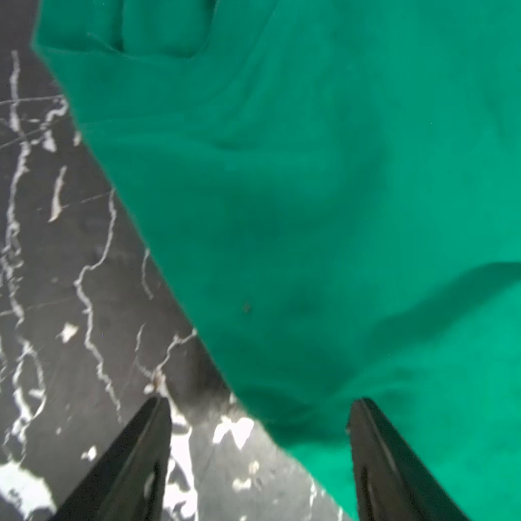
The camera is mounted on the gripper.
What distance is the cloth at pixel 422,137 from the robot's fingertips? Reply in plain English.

The cloth at pixel 422,137 is 93 mm away.

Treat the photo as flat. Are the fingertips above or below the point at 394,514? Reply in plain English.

The fingertips appear above the point at 394,514 in the photo.

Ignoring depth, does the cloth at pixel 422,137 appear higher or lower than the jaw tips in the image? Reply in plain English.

The cloth at pixel 422,137 is higher in the image.

